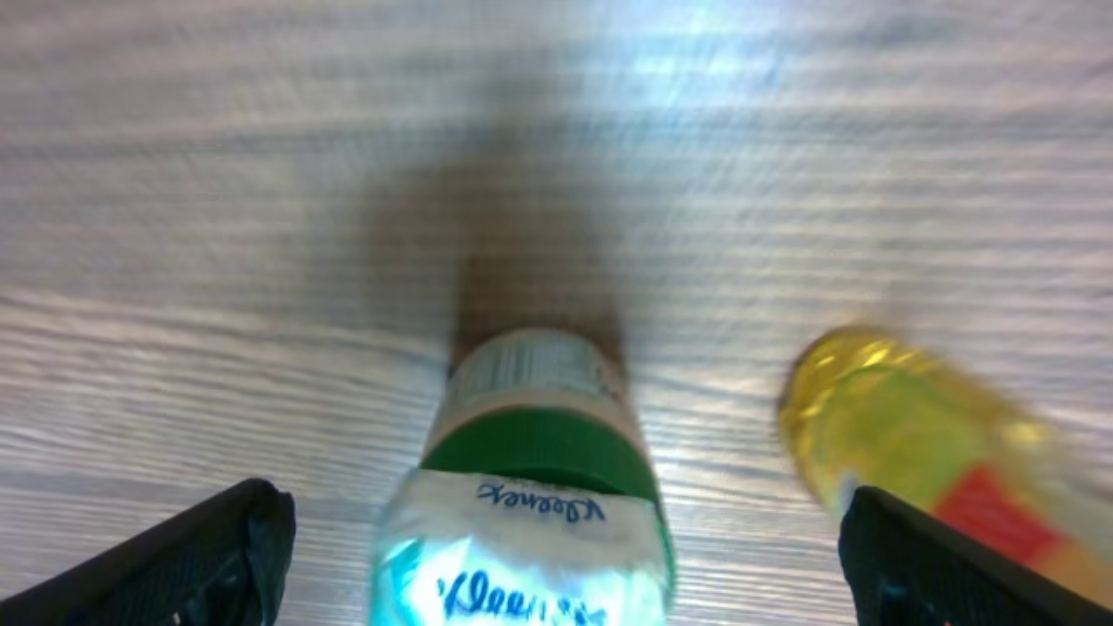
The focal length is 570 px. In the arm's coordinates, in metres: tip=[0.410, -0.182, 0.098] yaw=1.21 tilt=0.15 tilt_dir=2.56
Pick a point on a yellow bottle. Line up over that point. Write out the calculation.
Yellow bottle: at (933, 461)
Spot straight below the gripper: (549, 411)
Error right in the picture ≈ 0.096 m
Error up in the picture ≈ -0.016 m
Picture right, in the arm's axes = (cos(yaw), sin(yaw)) = (cos(1.21), sin(1.21)) = (0.353, 0.936)
Picture up, in the arm's axes = (-sin(yaw), cos(yaw)) = (-0.936, 0.353)
Move = error right × picture right + error up × picture up = 0.096 × (0.353, 0.936) + (-0.016) × (-0.936, 0.353) = (0.049, 0.084) m
Goal = tip + move = (0.410, -0.182) + (0.049, 0.084) = (0.459, -0.098) m
Distance to move = √(0.049² + 0.084²) = 0.097 m
Lined up already (within 0.02 m)? 0.097 ≥ 0.02, so no
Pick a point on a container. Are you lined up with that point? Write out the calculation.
Container: at (529, 470)
Spot straight below the gripper: (549, 411)
Error right in the picture ≈ -0.004 m
Error up in the picture ≈ -0.006 m
Picture right, in the arm's axes = (cos(yaw), sin(yaw)) = (cos(1.21), sin(1.21)) = (0.353, 0.936)
Picture up, in the arm's axes = (-sin(yaw), cos(yaw)) = (-0.936, 0.353)
Move = error right × picture right + error up × picture up = -0.004 × (0.353, 0.936) + (-0.006) × (-0.936, 0.353) = (0.004, -0.006) m
Goal = tip + move = (0.410, -0.182) + (0.004, -0.006) = (0.414, -0.188) m
Distance to move = √(0.004² + (-0.006)²) = 0.007 m
Lined up (within 0.02 m)? 0.007 < 0.02, so yes
